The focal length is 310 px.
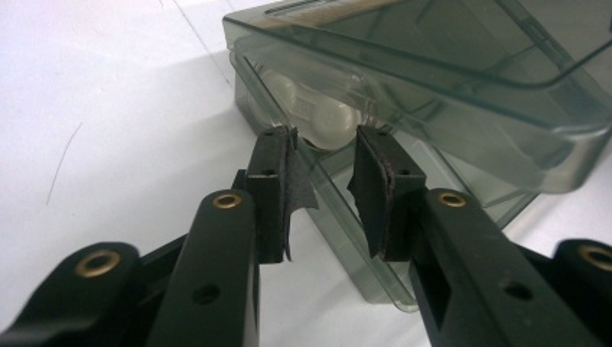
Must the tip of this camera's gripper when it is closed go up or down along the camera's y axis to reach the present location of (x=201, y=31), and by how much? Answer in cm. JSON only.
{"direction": "up", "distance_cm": 7.9}

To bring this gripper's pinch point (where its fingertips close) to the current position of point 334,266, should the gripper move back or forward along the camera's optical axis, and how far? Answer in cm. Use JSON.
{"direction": "forward", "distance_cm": 4.2}

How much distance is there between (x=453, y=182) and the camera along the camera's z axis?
0.181 m

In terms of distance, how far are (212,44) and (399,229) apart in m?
0.155

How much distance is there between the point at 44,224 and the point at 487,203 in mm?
220

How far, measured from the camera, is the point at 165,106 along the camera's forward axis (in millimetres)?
158

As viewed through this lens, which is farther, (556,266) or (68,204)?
(68,204)

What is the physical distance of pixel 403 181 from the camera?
0.077 meters

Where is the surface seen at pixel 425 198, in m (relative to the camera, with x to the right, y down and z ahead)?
(0.029, 0.006, 0.075)

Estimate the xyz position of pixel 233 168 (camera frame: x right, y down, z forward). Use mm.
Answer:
(-36, -3, 155)

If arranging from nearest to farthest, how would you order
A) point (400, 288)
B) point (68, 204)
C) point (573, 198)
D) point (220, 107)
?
point (400, 288)
point (68, 204)
point (220, 107)
point (573, 198)

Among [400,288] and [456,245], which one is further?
[400,288]

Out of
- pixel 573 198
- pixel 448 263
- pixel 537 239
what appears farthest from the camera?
pixel 573 198

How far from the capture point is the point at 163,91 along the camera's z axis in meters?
0.161

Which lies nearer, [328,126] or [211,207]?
[211,207]

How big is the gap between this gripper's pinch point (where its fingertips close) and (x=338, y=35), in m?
0.068

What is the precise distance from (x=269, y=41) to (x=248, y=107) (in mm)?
42

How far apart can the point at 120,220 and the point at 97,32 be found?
0.104 metres

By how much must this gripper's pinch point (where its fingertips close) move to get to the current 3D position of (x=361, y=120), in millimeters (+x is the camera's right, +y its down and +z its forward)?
(16, -15, 11)

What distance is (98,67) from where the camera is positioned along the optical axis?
157 mm

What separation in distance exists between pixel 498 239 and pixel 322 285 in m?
0.095

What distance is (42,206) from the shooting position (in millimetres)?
127

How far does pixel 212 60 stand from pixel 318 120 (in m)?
0.084

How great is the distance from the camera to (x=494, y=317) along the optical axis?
1.84 inches

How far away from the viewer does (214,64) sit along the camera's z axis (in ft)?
0.577

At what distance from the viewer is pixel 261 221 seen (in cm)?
7.9

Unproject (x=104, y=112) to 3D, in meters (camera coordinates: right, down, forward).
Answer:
(-0.097, -0.030, 0.149)
